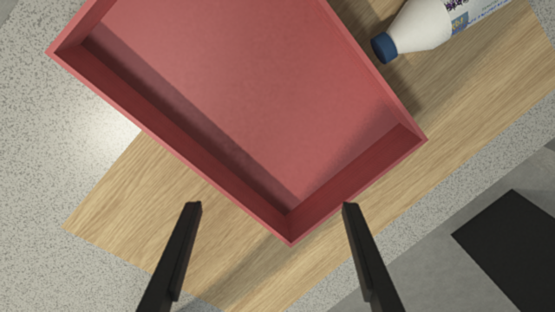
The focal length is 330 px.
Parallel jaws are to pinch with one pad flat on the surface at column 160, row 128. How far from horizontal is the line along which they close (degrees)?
0°
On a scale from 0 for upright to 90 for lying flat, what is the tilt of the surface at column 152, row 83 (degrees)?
90°
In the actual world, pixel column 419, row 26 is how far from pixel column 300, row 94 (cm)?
13.5 centimeters
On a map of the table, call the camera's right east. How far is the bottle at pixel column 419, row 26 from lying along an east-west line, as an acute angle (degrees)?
31°
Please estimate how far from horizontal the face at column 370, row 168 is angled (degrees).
90°
